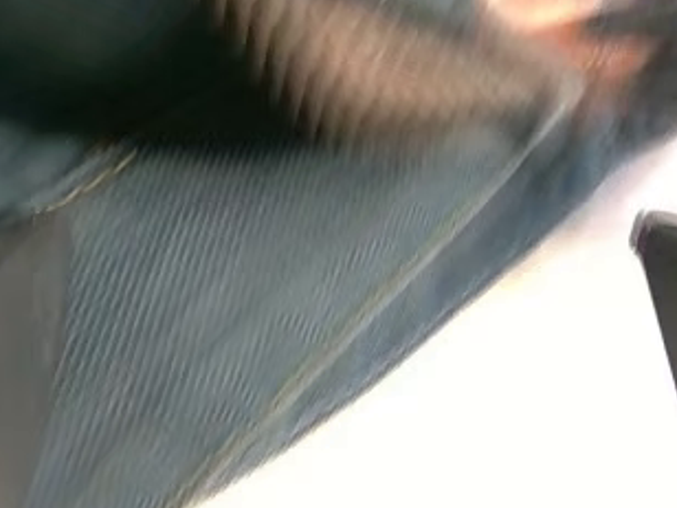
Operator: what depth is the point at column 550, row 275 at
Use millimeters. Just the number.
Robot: 206
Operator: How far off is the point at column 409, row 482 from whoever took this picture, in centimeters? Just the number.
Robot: 16.7
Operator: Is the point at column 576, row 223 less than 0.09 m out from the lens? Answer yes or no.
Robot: No.
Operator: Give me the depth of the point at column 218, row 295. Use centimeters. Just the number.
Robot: 12.3
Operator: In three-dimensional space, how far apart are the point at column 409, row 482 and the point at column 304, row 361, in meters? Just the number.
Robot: 0.042
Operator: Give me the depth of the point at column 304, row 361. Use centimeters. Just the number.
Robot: 14.0
